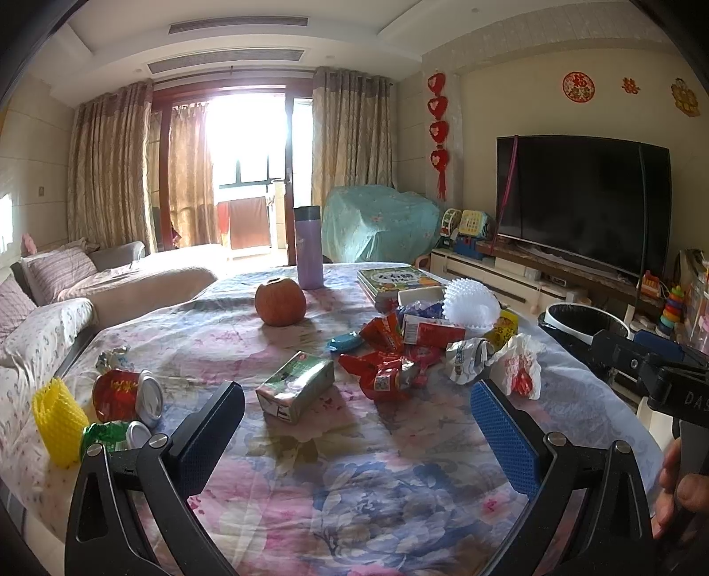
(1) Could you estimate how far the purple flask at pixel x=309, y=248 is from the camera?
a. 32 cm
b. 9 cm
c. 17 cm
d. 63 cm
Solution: d.
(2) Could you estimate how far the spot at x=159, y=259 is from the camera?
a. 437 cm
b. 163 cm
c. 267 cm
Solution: b.
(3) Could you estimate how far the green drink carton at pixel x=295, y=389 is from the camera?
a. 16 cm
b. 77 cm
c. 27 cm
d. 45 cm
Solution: c.
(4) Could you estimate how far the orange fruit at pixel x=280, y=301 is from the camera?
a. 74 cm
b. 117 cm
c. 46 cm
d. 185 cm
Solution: c.
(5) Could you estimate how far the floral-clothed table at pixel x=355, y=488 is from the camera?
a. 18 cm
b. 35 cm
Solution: a.
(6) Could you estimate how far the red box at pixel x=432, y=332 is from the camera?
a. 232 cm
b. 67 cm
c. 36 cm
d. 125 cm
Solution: c.
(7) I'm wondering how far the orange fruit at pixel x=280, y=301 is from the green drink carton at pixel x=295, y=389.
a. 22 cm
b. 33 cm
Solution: a.
